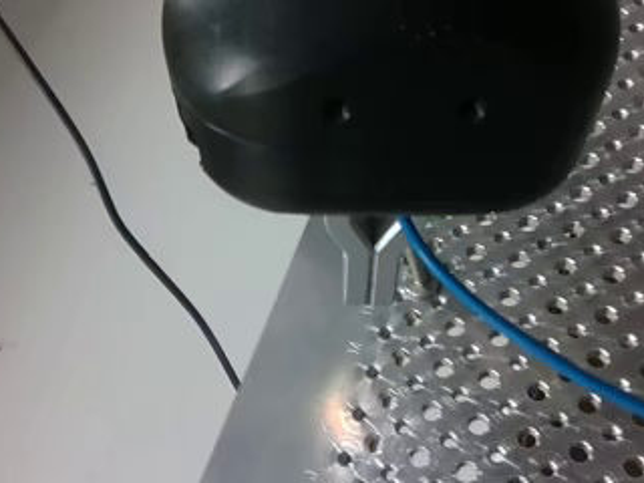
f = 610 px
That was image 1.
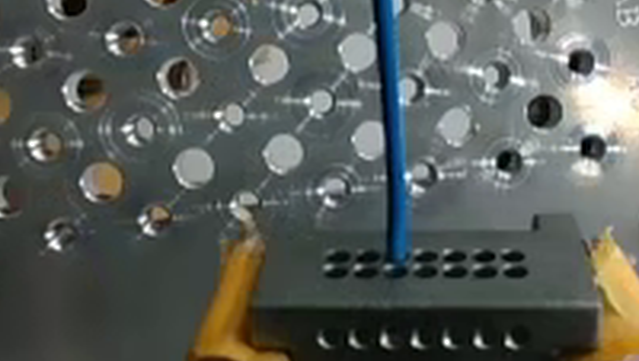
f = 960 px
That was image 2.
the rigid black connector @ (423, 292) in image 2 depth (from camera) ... 11.4 cm
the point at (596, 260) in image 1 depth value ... 27.6 cm
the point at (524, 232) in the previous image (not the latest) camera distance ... 29.4 cm
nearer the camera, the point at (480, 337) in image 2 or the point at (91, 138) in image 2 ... the point at (480, 337) in image 2
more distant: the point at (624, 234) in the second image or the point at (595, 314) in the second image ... the point at (624, 234) in the second image
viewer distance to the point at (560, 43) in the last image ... 21.5 cm
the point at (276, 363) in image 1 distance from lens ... 29.6 cm
